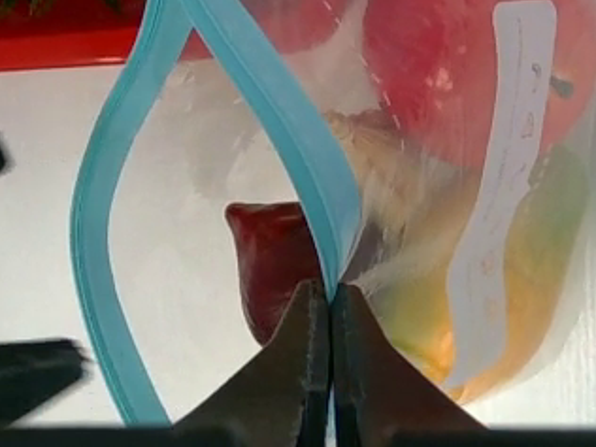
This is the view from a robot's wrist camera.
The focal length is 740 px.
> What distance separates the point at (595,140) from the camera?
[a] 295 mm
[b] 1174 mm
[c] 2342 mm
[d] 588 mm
a
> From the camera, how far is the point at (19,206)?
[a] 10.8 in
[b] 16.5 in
b
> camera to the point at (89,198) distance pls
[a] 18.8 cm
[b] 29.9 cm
a
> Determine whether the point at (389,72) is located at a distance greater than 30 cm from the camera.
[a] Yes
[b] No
b
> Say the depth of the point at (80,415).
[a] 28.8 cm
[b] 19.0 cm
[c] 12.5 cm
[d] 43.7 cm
d
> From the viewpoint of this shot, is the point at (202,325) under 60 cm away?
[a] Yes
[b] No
a
